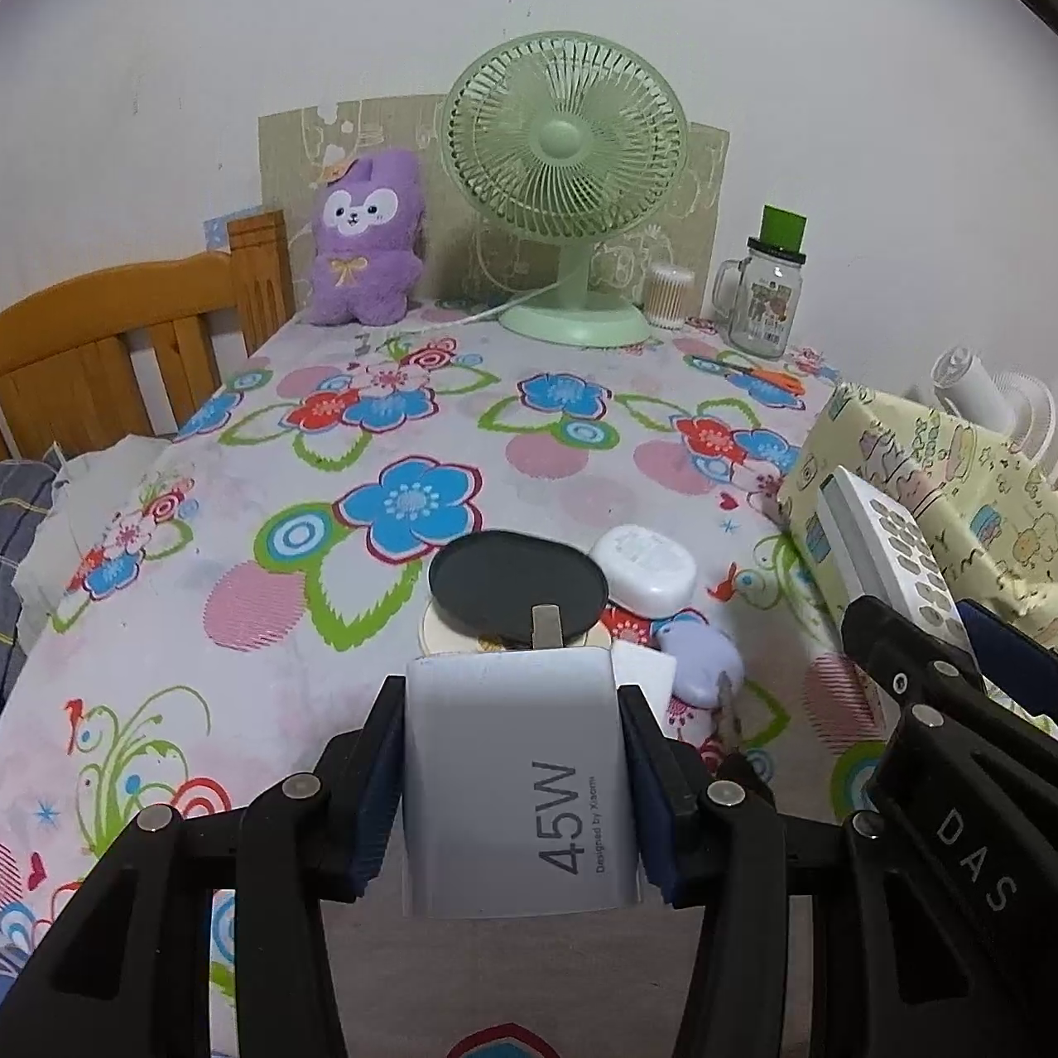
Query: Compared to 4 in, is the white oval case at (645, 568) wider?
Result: no
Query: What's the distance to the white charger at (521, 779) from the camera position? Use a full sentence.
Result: Along the camera's viewing axis, the white charger at (521, 779) is 9.0 cm out.
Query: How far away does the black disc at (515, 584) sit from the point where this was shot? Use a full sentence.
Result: Seen from the camera, the black disc at (515, 584) lies at a depth of 20.7 cm.
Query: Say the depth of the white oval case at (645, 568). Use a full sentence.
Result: Looking through the camera, the white oval case at (645, 568) is about 22.4 cm away.
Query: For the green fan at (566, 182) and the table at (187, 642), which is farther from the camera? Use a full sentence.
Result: Between the green fan at (566, 182) and the table at (187, 642), the greater distance from the camera belongs to the green fan.
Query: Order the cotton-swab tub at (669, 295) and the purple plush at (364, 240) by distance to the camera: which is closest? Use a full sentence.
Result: In this photo, of the cotton-swab tub at (669, 295) and the purple plush at (364, 240), the one closer to the camera is the purple plush.
